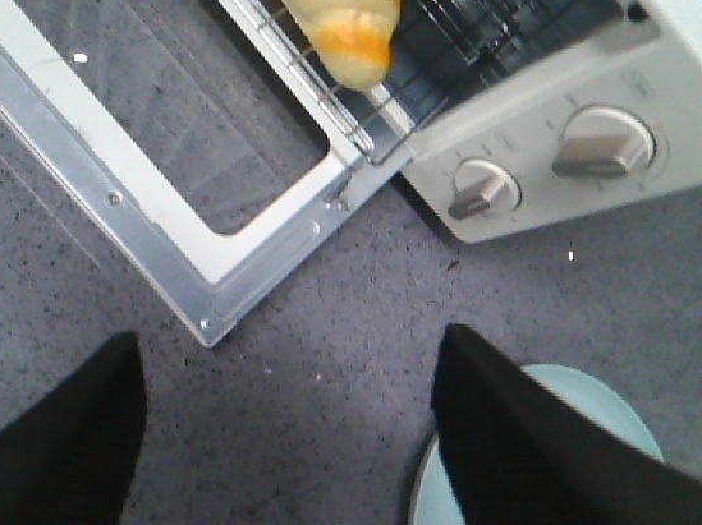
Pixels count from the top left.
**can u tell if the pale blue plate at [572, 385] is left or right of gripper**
Right

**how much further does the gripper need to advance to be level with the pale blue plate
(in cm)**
About 23.2 cm

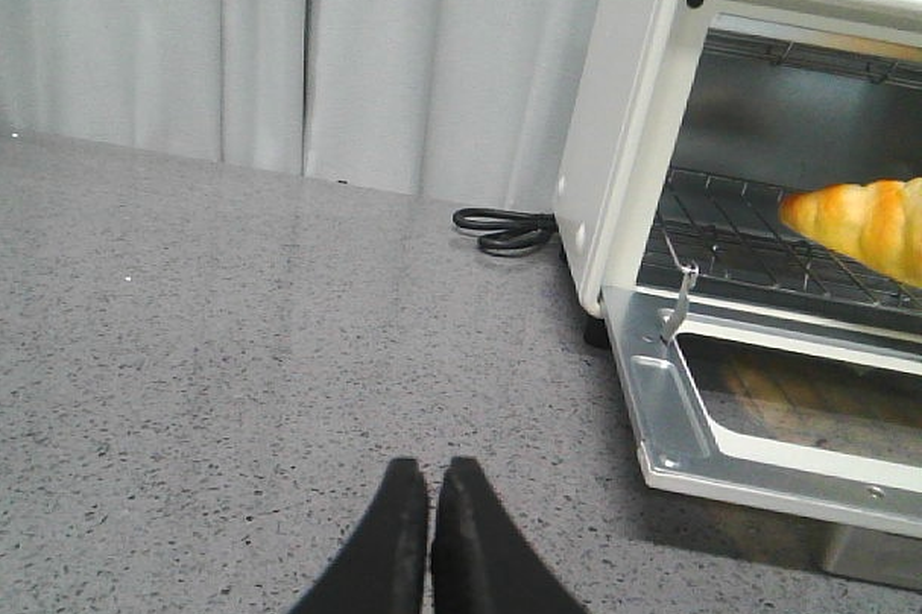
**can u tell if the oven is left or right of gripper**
Right

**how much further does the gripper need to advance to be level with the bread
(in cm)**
About 26.4 cm

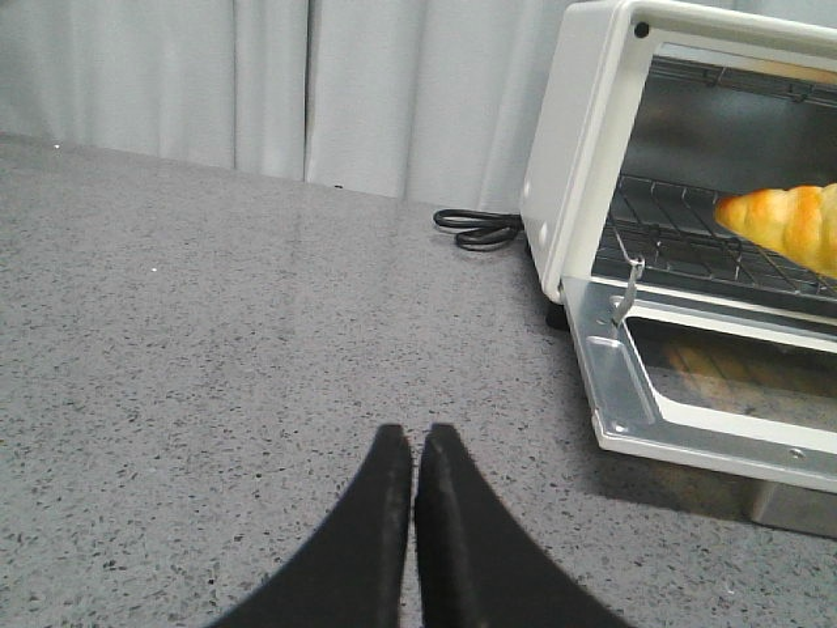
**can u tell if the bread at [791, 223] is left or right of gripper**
Right

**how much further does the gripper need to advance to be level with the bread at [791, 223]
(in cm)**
About 26.3 cm

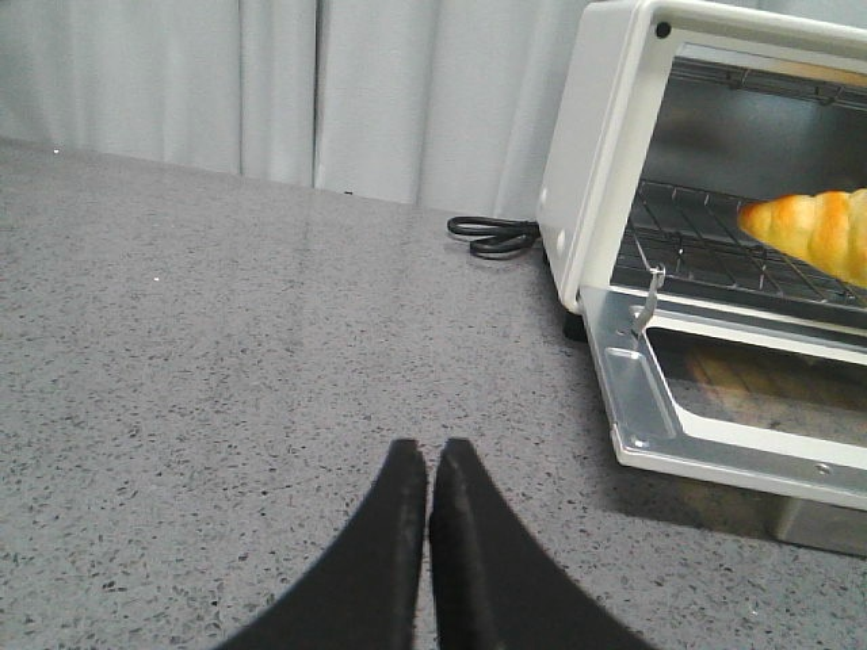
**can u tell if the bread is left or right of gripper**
Right

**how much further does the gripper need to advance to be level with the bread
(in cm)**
About 26.3 cm

